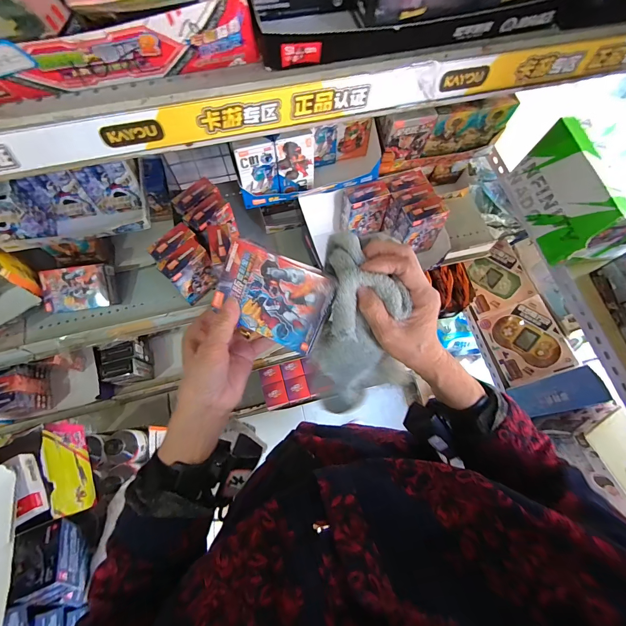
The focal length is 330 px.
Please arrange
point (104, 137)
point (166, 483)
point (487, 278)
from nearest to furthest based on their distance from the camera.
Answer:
point (104, 137) < point (166, 483) < point (487, 278)

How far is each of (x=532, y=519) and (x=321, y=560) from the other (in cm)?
14.0

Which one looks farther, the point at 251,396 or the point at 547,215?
the point at 251,396

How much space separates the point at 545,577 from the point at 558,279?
52.1 cm

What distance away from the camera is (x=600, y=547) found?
0.20 metres

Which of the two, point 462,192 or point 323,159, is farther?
point 462,192

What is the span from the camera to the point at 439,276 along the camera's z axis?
0.80 metres

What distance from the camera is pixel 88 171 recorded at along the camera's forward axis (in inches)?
18.46

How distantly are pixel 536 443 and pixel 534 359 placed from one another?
20.76 inches

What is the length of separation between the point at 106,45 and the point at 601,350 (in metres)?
0.71

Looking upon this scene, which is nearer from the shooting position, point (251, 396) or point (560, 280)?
point (560, 280)

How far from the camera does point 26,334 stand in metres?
0.58

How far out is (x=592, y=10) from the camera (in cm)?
28.6

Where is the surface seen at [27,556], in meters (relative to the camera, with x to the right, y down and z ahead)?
(-0.426, 0.363, 0.493)

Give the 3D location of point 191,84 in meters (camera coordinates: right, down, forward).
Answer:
(-0.100, -0.189, 0.272)

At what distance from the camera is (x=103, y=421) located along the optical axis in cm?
114.7

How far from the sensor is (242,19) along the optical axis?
0.25m

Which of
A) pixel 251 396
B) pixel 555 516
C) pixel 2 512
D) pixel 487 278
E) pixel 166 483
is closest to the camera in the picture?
pixel 555 516

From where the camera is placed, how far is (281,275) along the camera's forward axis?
29.1cm

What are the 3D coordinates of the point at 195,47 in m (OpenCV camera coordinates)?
(-0.089, -0.202, 0.251)

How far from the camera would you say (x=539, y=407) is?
0.72 metres

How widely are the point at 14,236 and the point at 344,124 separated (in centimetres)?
52.3

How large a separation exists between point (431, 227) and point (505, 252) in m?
0.39
